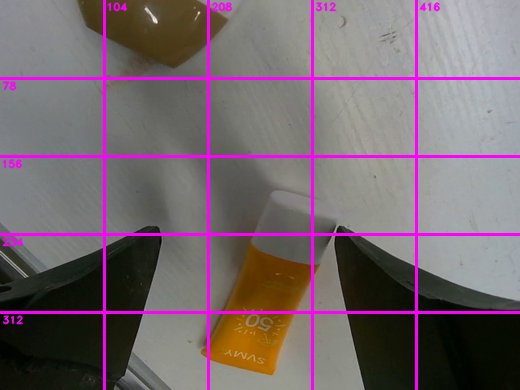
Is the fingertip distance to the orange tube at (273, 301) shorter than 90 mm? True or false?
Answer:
True
